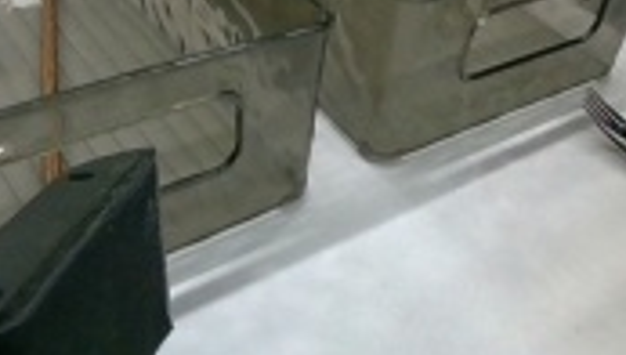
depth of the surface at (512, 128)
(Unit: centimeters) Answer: 33.5
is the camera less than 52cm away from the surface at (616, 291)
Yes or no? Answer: Yes
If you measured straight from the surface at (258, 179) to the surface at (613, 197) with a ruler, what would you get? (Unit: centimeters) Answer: 14.5
